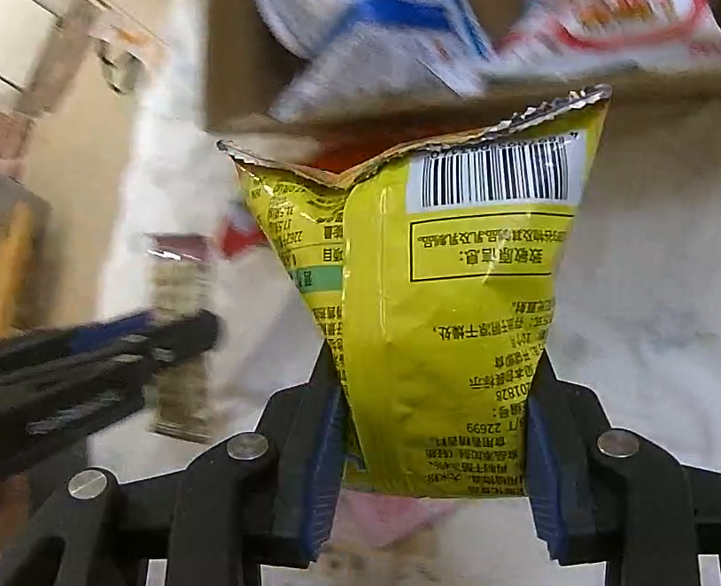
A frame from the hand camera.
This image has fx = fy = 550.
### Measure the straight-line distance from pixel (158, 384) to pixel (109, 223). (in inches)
Roughly 51.0 inches in a straight line.

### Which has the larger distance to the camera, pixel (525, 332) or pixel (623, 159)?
The more distant is pixel (623, 159).

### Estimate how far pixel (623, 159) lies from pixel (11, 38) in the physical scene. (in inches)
Straight line: 112.2 inches.

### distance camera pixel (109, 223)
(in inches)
I'd say 54.1 inches.

